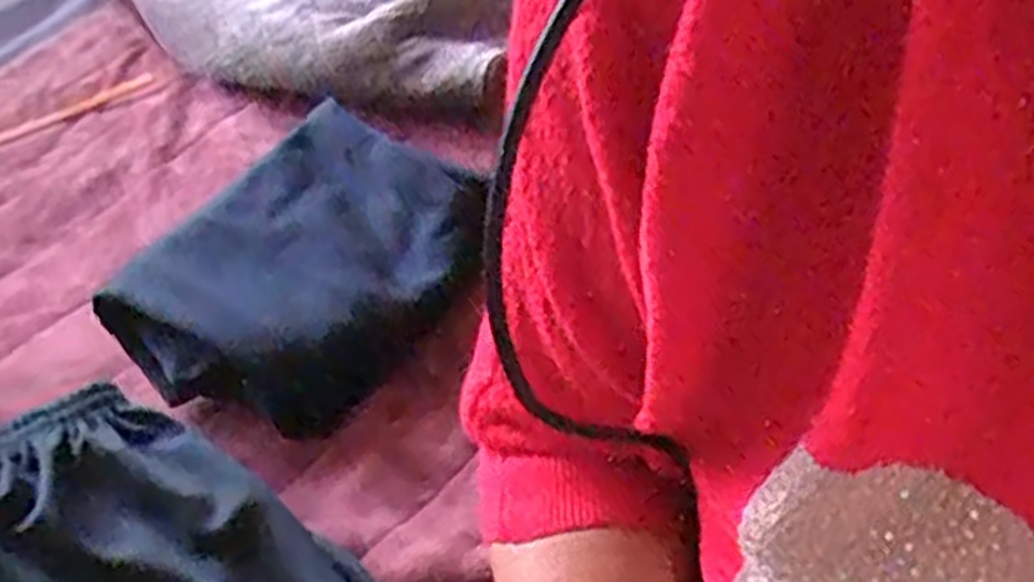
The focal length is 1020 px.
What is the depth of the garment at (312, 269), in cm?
84.9
